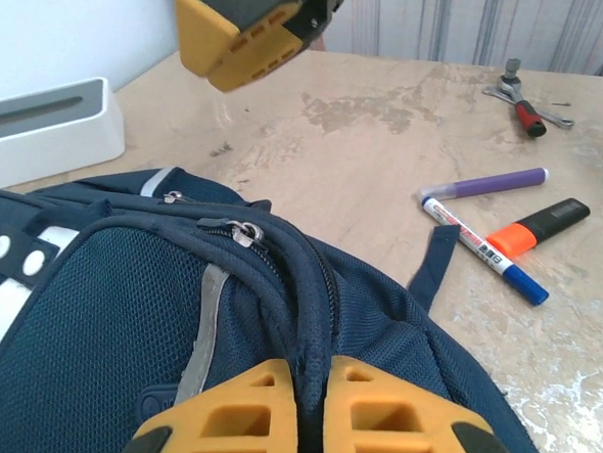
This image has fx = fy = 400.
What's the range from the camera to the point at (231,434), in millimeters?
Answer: Roughly 72 millimeters from the viewpoint.
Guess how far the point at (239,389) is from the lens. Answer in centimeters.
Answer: Roughly 7.6 centimeters from the viewpoint.
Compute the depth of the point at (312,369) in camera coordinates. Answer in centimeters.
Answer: Close to 7.6 centimeters.
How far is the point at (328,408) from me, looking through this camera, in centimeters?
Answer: Looks like 6.7 centimeters.
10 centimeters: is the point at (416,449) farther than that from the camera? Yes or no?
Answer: no
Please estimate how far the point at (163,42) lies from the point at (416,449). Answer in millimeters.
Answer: My estimate is 918 millimeters.
